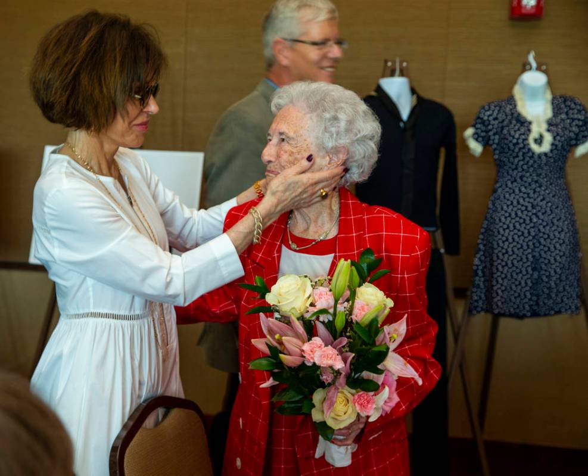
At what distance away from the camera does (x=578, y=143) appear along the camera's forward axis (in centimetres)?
348

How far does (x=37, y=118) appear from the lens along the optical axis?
4738 millimetres

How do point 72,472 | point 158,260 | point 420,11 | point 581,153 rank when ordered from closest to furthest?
point 72,472 → point 158,260 → point 581,153 → point 420,11

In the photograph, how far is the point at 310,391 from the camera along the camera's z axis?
5.53ft

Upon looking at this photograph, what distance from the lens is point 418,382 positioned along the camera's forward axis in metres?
1.88

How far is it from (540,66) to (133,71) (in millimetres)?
2344

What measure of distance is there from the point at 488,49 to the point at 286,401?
303cm

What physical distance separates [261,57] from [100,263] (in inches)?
111

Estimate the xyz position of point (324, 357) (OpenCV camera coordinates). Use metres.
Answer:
(0.07, 0.26, 1.57)

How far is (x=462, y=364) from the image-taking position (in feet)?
11.8

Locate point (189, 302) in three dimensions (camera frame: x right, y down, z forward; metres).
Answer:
(-0.27, 0.17, 1.92)

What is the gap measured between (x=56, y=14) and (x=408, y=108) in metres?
2.48

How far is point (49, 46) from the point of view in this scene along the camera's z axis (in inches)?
74.0

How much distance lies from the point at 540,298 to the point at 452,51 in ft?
5.07

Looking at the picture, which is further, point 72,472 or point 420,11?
point 420,11

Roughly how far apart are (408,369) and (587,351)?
3.00 meters

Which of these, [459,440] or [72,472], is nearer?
[72,472]

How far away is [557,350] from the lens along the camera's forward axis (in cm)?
434

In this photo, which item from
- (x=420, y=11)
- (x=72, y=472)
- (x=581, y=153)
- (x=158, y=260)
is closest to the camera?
(x=72, y=472)

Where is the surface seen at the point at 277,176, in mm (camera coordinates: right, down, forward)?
(-46, -172, 2033)

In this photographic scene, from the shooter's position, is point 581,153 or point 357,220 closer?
point 357,220

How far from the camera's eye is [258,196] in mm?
2332

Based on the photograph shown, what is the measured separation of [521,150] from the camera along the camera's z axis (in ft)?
11.2
